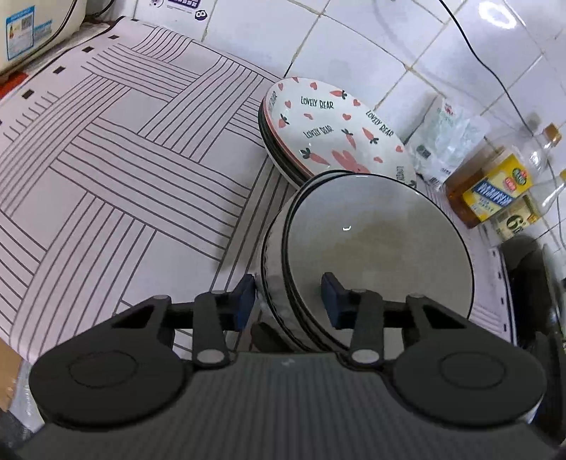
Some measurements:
what depth is the surface at 171,161 at
Answer in centimetres. Return JSON.
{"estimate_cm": 22.9}
what depth is the surface at 417,332 at
Answer in centimetres. Return JSON.
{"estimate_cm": 7.0}
what depth is the surface at 312,91 at
Answer in centimetres. Return JSON.
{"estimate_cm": 31.3}
what depth is the surface at 418,321 at
Answer in centimetres. Return JSON.
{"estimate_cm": 7.4}
what depth is the surface at 342,410 at
Answer in centimetres. Return JSON.
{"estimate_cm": 4.4}
what depth is the surface at 378,13 at
Answer in centimetres. Return JSON.
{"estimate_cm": 24.6}
The surface at 263,78 is how far from the camera? Answer in centimetres. Return JSON.
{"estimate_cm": 35.1}
